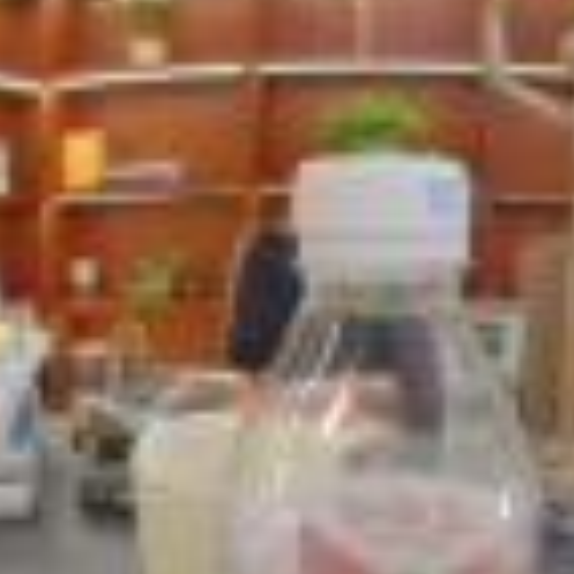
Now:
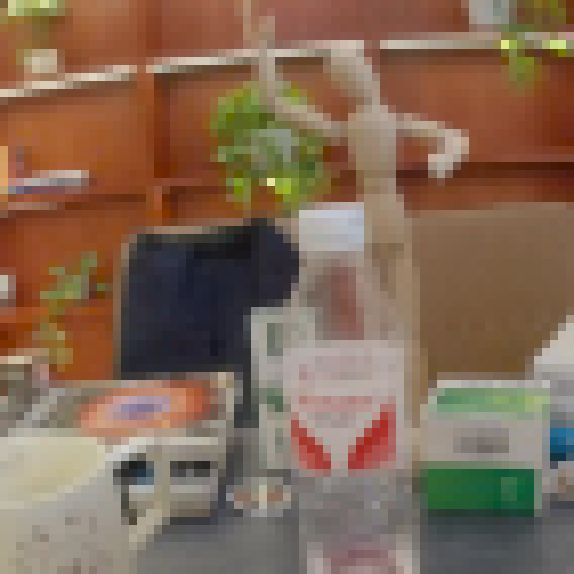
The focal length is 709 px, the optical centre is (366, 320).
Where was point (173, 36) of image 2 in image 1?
[285, 39]
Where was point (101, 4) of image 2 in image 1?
out of view
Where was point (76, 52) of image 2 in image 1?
[183, 45]
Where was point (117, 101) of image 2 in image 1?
[221, 98]
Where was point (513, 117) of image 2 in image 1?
out of view
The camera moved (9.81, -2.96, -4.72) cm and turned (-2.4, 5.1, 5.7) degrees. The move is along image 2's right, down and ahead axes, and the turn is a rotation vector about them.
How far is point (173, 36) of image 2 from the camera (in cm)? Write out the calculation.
Same point in image 1: (285, 39)
Lens distortion: too large to triangulate
Depth ≈ 237.6 cm
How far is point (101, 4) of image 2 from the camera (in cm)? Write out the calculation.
Same point in image 1: out of view, so can't triangulate
Depth ≈ 233.3 cm
